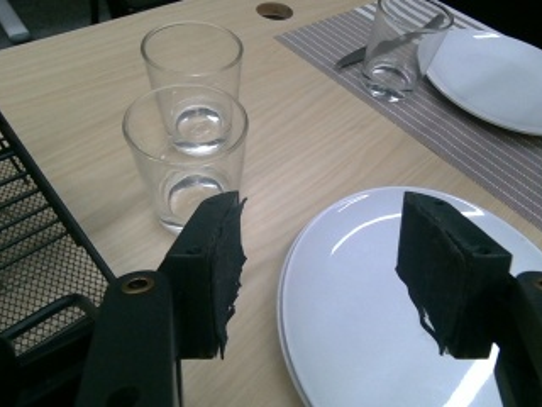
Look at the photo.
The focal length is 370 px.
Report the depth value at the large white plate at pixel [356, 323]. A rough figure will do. 24cm
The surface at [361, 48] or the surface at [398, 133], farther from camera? the surface at [361, 48]
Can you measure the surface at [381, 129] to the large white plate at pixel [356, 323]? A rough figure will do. 21cm
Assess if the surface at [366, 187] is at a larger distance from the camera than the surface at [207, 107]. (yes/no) yes
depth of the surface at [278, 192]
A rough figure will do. 31cm
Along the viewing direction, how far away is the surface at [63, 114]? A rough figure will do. 34cm
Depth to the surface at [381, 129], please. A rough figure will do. 36cm
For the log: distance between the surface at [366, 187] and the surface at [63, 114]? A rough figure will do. 28cm
